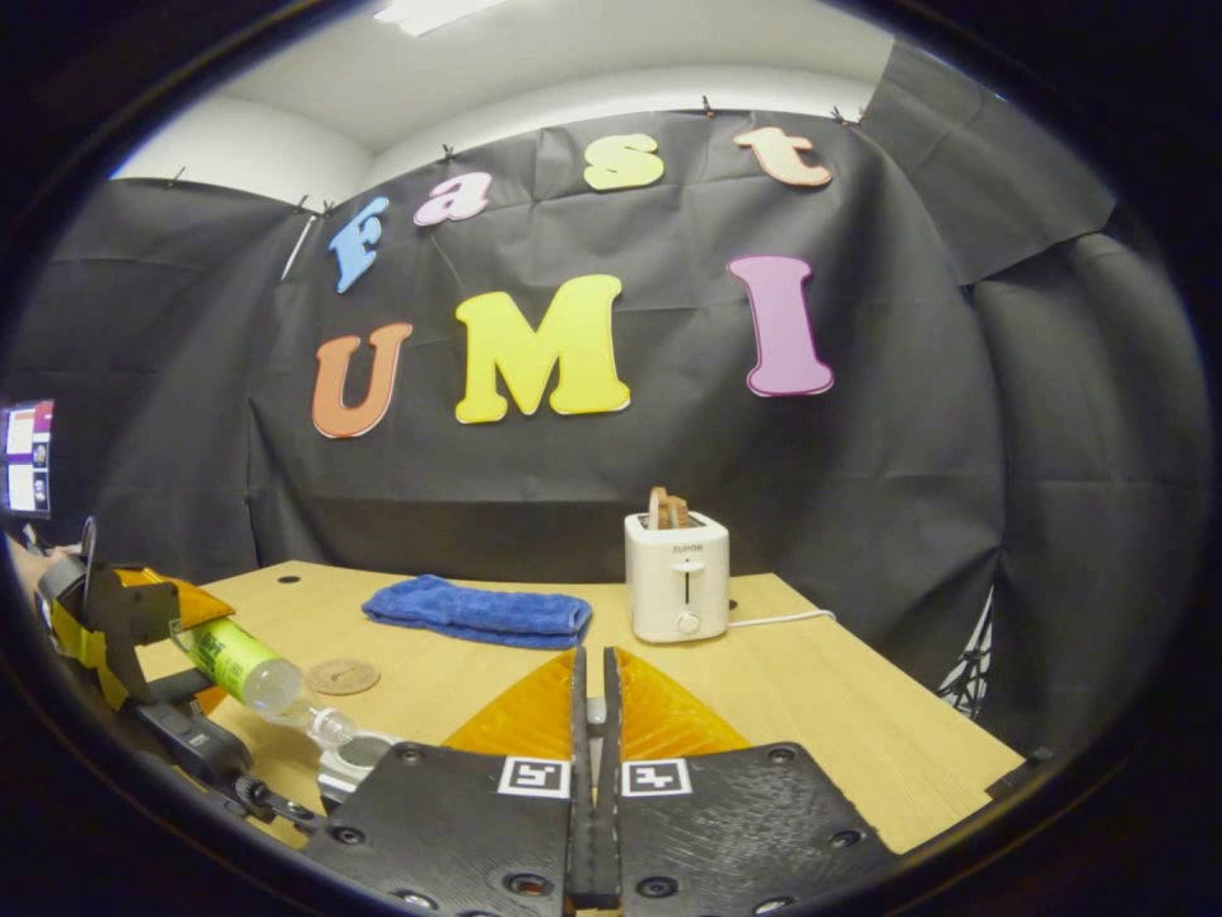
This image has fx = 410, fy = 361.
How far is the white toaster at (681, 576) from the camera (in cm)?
51.9
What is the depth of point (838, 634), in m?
0.42
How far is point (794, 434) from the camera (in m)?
0.66
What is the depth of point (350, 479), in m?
0.83
